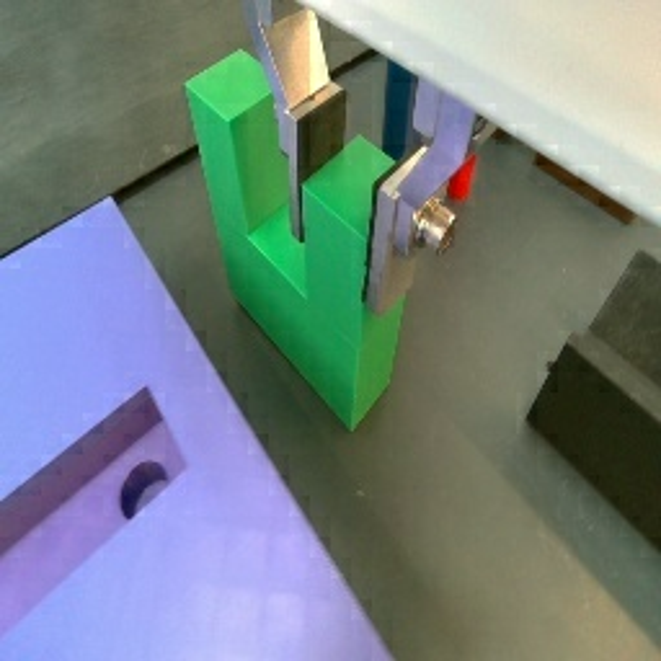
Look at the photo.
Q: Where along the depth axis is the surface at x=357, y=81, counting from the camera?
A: Approx. 37.5 centimeters.
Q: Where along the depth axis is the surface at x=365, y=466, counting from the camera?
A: Approx. 19.6 centimeters.
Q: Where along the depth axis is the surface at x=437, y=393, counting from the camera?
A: Approx. 21.3 centimeters.
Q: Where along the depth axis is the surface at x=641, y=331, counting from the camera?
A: Approx. 20.6 centimeters.
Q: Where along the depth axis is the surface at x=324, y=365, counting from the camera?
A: Approx. 19.3 centimeters.
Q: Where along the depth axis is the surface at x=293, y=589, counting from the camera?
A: Approx. 12.0 centimeters.
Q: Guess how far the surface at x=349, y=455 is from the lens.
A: Approx. 19.8 centimeters.
